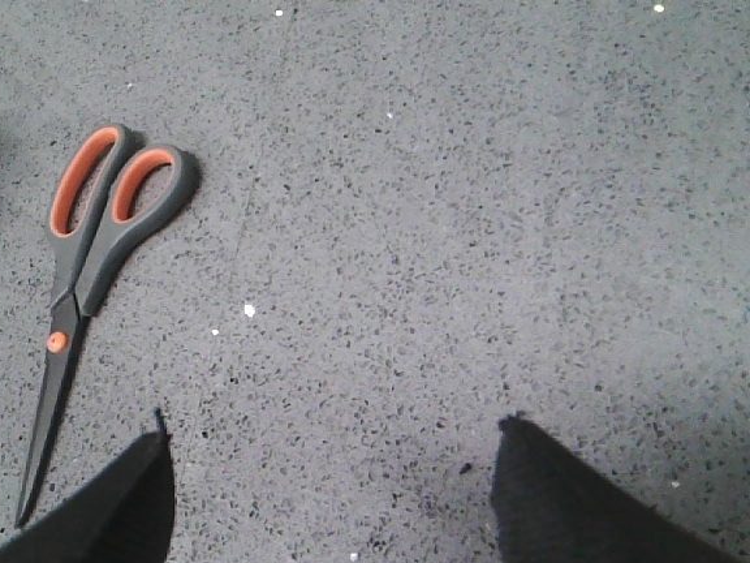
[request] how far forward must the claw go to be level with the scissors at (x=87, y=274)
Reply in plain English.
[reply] Measured along the approach axis, the fingertips are short of the scissors at (x=87, y=274) by 7.6in.
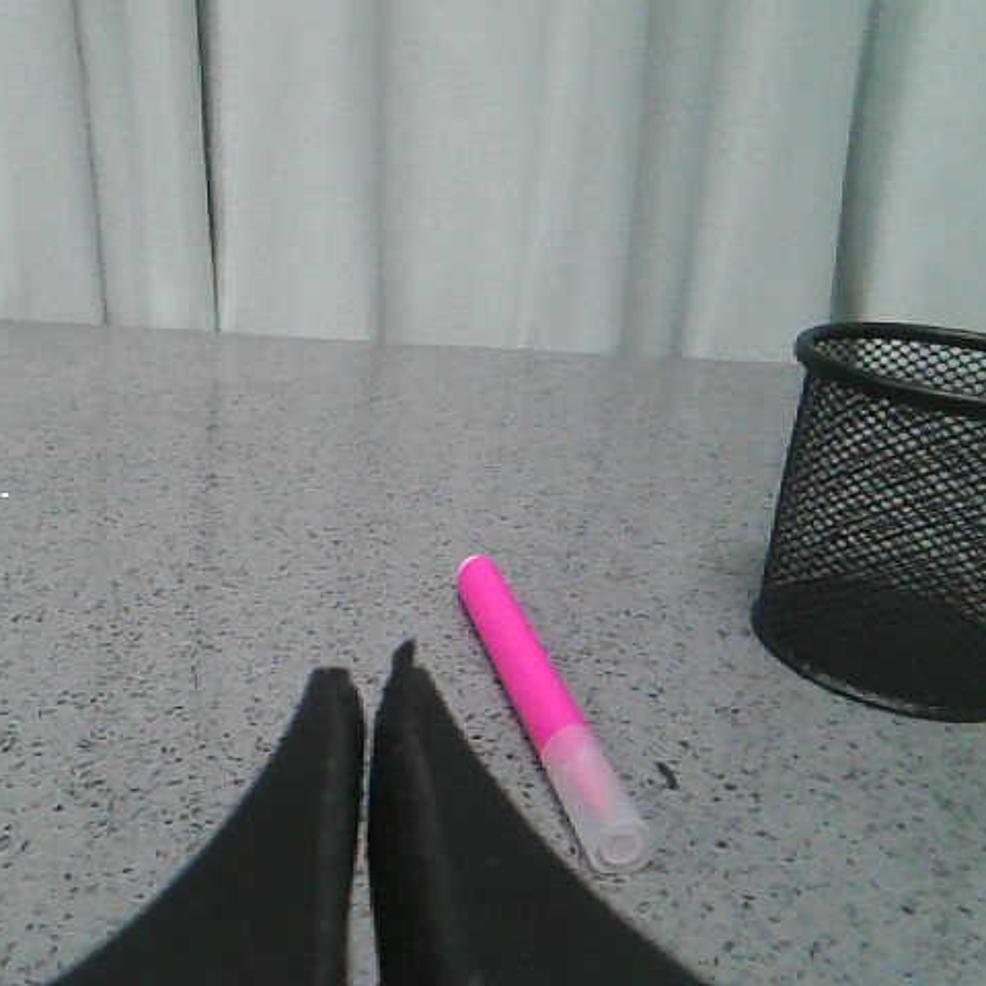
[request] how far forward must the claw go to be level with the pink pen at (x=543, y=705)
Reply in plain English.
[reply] Measured along the approach axis, the fingertips are short of the pink pen at (x=543, y=705) by 5.1in.
